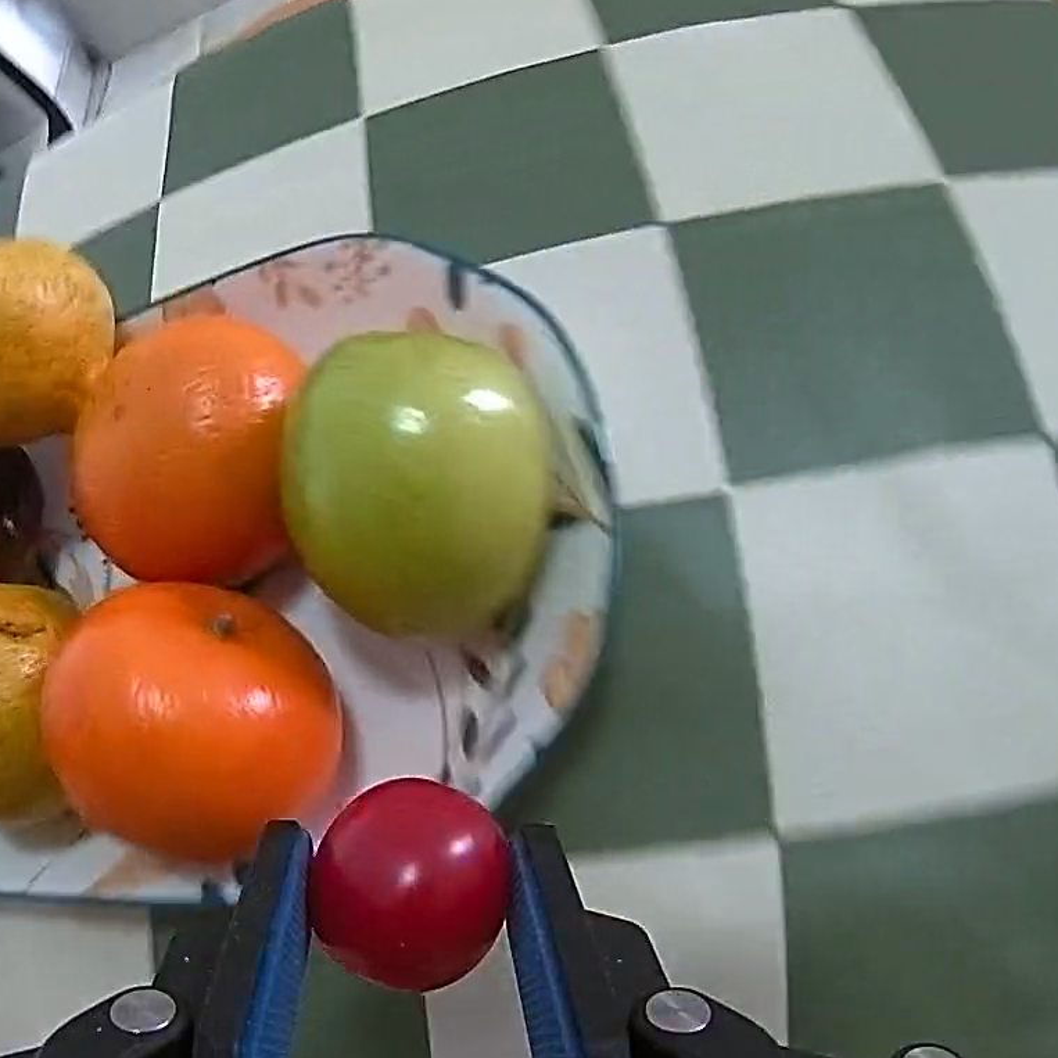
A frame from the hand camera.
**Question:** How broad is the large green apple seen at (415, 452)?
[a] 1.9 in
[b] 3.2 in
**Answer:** a

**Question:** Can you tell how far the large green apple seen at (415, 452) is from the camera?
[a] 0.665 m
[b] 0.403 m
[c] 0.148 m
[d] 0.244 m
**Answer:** c

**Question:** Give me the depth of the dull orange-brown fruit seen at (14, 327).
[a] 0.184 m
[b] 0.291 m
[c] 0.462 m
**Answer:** a

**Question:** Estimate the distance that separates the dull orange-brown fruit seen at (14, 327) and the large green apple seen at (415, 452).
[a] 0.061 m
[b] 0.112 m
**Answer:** b

